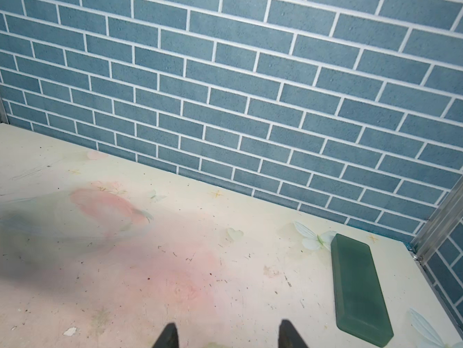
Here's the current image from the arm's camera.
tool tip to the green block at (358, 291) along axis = 211 mm
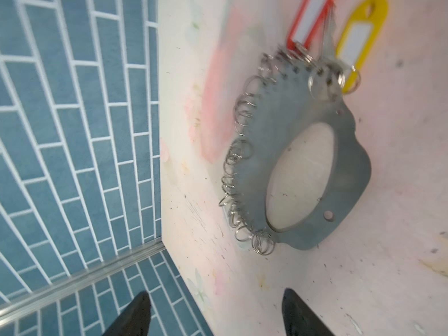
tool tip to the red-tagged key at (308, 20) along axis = 111 mm
